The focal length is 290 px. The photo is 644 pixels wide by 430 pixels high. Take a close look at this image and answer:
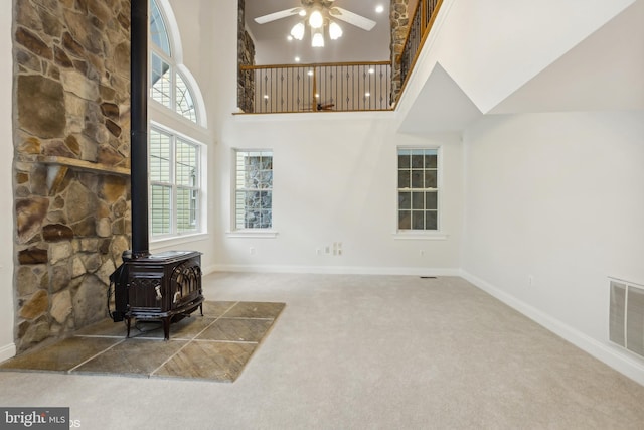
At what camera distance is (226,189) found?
5.69m

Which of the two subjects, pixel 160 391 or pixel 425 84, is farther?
pixel 425 84

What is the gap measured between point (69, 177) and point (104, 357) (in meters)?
1.66

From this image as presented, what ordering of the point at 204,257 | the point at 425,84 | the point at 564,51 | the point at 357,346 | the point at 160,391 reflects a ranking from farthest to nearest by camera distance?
the point at 204,257
the point at 425,84
the point at 357,346
the point at 160,391
the point at 564,51

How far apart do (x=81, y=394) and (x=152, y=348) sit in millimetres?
626

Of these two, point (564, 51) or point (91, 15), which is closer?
point (564, 51)

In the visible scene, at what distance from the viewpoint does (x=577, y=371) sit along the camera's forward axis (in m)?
2.21

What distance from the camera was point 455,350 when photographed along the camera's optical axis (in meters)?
2.51

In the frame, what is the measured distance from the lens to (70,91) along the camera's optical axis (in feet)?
8.91

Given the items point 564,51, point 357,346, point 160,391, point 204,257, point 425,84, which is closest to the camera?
point 564,51

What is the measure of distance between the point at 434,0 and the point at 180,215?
4.55 m

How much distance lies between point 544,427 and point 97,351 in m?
3.24

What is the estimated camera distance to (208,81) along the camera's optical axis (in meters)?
5.47

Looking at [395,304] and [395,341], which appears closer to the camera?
[395,341]

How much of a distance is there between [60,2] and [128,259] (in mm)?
2401

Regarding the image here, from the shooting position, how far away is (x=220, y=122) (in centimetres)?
571

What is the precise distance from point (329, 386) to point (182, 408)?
0.93 metres

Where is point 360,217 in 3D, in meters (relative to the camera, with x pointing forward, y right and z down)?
(5.54, 0.74, 0.04)

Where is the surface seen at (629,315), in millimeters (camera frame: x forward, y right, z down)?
(2170, 2308, 756)

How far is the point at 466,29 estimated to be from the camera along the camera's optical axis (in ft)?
7.22

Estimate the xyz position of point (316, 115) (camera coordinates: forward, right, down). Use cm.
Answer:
(557, -11, -192)

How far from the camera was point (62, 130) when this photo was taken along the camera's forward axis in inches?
104

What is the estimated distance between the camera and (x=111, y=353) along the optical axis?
7.83 ft
